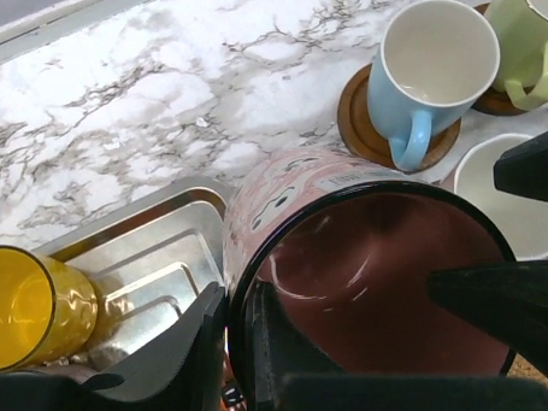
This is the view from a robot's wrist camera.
The depth of the dark coaster at [359, 134] is 42.1 centimetres.
The width across the light blue cup works out to 7.6 centimetres.
The actual distance between the dark coaster at [359, 134] and the light blue cup at [437, 62] is close to 8.7 centimetres.
